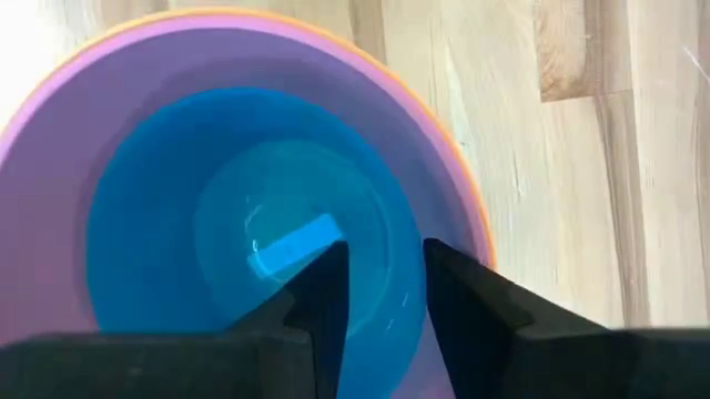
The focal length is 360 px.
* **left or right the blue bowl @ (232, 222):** left
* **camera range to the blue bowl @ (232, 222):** 155 millimetres
